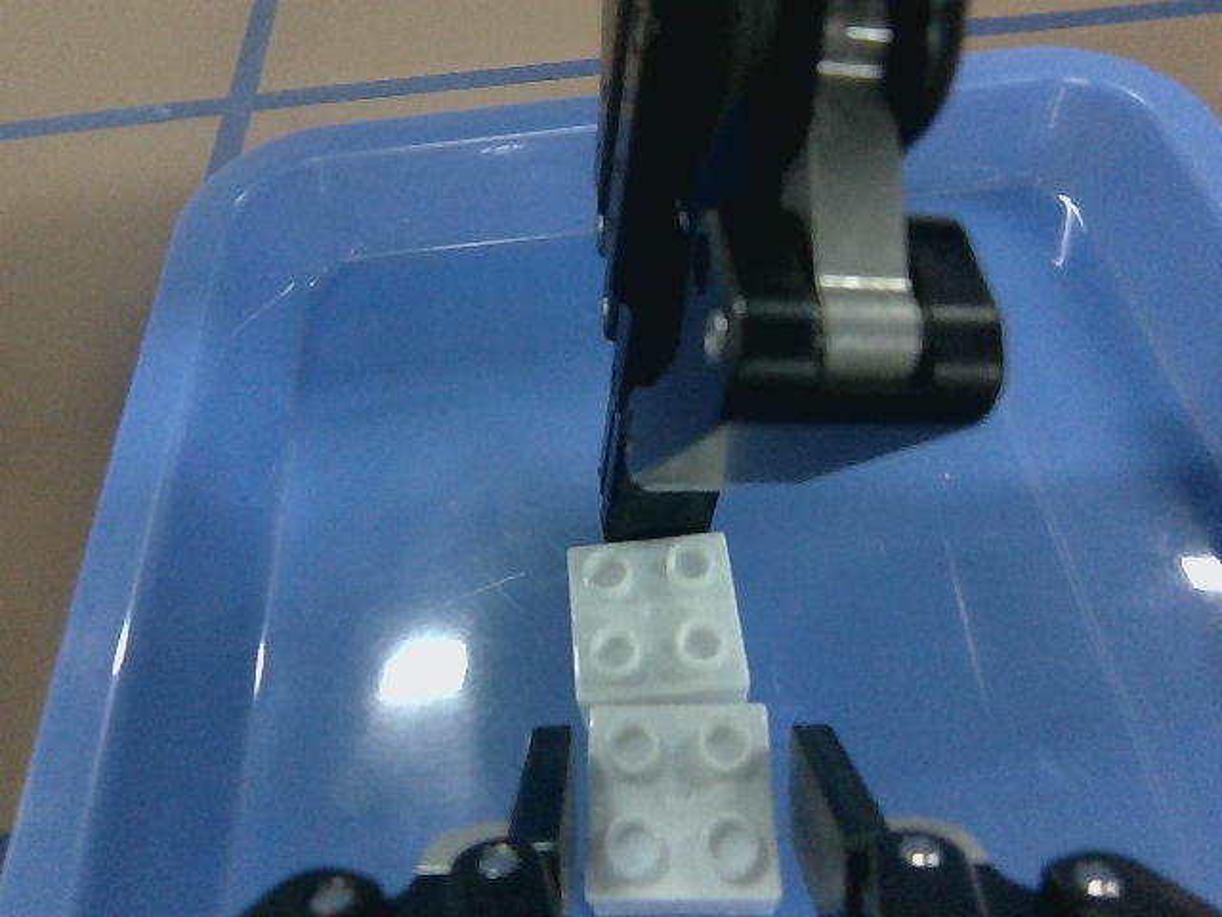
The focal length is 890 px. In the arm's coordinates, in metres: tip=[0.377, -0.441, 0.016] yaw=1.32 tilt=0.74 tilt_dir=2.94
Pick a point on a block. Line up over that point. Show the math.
Block: pixel (680, 772)
Going straight down, the gripper lands at: (680, 778)
Error right in the picture ≈ 0.000 m
Error up in the picture ≈ -0.002 m
Picture right, in the arm's axes = (cos(yaw), sin(yaw)) = (cos(1.32), sin(1.32)) = (0.248, 0.969)
Picture up, in the arm's axes = (-sin(yaw), cos(yaw)) = (-0.969, 0.248)
Move = error right × picture right + error up × picture up = 0.000 × (0.248, 0.969) + (-0.002) × (-0.969, 0.248) = (0.002, 0.000) m
Target = tip + move = (0.377, -0.441) + (0.002, 0.000) = (0.379, -0.441) m
Length of the move = √(0.002² + 0.000²) = 0.002 m
Lined up before the move (within 0.02 m)? 0.002 < 0.02, so yes
